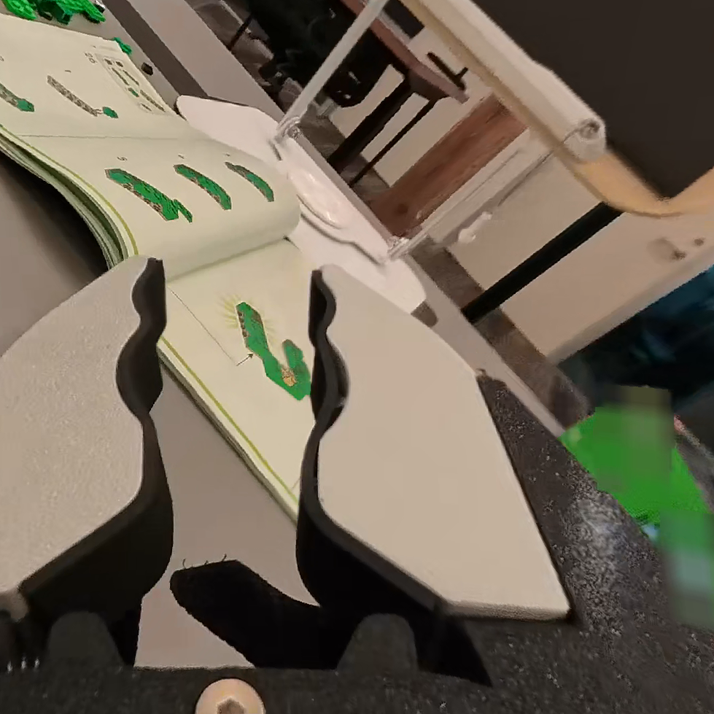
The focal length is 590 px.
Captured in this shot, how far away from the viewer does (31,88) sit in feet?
0.86

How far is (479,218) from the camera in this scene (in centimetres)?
368.7

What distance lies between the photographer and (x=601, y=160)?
1.238ft

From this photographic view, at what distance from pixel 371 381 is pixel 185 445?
0.430ft

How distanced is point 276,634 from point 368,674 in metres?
0.14

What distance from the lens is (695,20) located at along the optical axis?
1.191ft

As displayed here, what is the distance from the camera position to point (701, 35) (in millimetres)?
363

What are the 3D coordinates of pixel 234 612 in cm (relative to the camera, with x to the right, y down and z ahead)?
(-3.9, 7.5, 17.5)

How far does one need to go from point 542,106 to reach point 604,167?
5.2cm

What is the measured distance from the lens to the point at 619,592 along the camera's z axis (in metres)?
0.07

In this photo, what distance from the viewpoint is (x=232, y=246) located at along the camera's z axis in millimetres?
294

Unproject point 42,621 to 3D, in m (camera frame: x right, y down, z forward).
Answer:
(-0.034, 0.028, 0.060)

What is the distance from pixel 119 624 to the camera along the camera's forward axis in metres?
0.15

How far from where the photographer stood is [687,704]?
0.212ft

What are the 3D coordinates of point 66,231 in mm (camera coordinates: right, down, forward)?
(-123, -52, 223)
